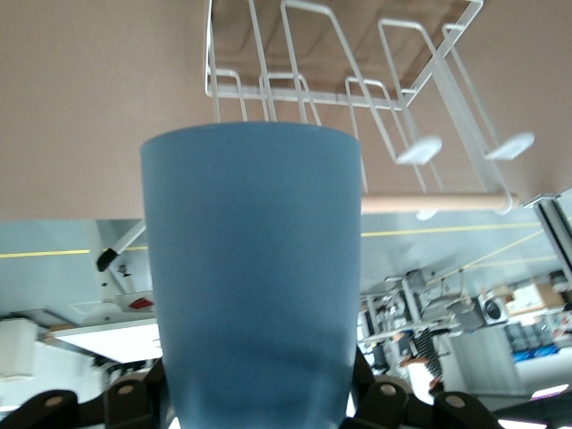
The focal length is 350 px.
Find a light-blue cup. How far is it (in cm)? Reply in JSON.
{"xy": [255, 268], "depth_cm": 8.8}
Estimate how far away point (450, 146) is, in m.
0.519
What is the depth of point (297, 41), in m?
0.309
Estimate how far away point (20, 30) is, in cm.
26.1
